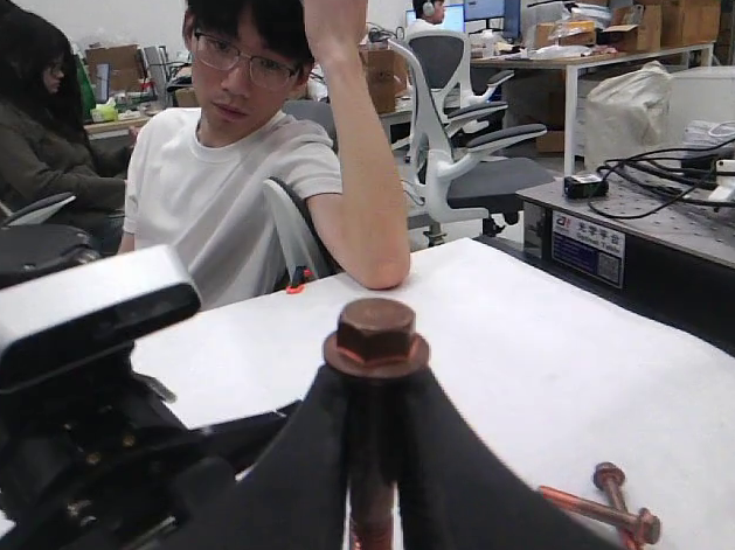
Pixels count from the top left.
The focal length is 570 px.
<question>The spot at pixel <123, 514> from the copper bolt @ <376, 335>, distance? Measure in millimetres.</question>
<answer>144 mm.</answer>
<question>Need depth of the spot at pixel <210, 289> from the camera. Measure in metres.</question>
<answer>0.756 m.</answer>
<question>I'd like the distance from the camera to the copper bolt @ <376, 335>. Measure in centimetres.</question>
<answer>8.7 cm.</answer>
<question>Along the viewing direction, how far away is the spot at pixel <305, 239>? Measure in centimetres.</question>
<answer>72.1 cm.</answer>
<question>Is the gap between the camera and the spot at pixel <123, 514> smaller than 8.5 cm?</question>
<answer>Nope.</answer>
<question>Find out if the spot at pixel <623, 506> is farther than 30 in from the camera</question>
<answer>Nope.</answer>
